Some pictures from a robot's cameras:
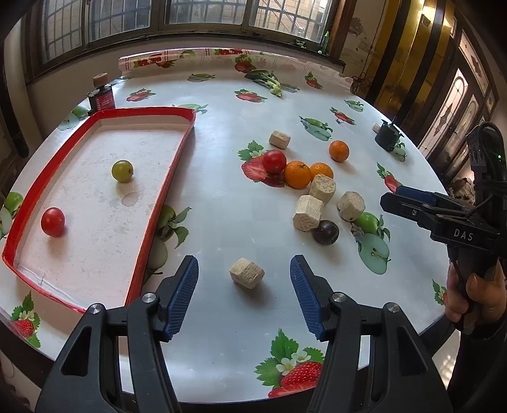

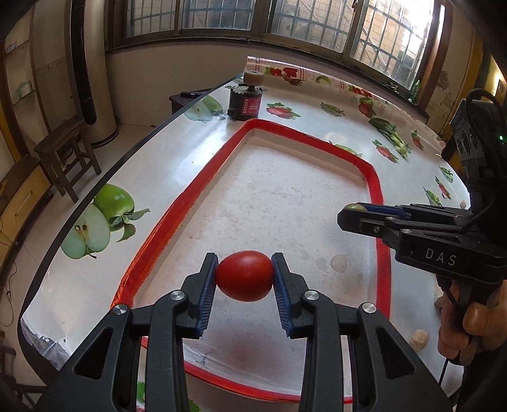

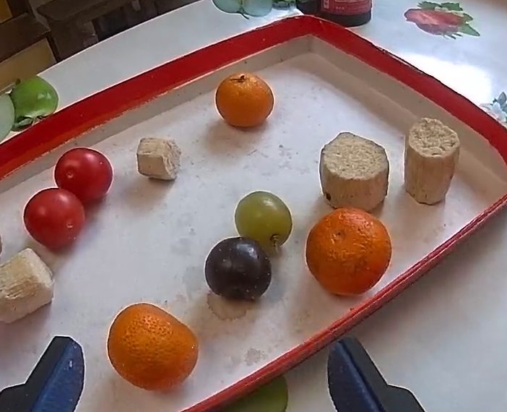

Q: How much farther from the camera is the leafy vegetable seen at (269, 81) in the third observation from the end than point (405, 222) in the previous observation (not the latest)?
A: 371 mm
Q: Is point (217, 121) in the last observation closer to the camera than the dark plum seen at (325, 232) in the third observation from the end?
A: No
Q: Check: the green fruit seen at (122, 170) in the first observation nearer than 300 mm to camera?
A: Yes
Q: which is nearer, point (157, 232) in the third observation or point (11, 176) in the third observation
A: Point (157, 232) in the third observation
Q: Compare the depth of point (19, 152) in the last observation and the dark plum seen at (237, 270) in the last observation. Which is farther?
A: Point (19, 152) in the last observation
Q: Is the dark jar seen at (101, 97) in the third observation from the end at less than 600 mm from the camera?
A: Yes
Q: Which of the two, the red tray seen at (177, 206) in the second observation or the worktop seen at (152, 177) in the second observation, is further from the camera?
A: The worktop
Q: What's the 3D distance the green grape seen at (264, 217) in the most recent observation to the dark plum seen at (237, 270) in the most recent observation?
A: 29 mm
